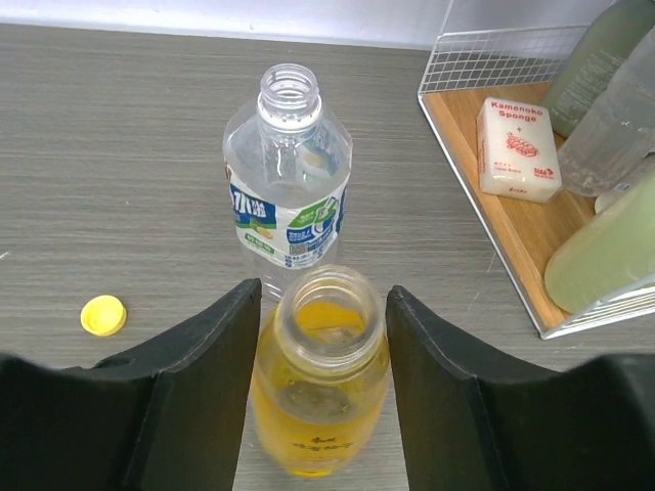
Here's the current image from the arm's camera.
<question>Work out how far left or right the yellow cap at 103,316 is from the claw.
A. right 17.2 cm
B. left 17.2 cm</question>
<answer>B</answer>
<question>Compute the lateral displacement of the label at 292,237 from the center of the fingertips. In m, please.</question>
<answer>left 0.018 m</answer>
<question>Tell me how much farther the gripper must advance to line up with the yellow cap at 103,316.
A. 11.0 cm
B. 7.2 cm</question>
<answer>B</answer>
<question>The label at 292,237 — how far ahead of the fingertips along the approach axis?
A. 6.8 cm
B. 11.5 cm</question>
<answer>A</answer>
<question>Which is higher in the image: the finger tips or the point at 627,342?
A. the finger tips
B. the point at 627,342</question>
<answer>A</answer>
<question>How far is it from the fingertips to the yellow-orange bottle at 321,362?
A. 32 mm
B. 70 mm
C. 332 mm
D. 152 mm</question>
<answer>A</answer>
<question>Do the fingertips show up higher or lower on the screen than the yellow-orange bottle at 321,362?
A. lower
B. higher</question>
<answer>B</answer>
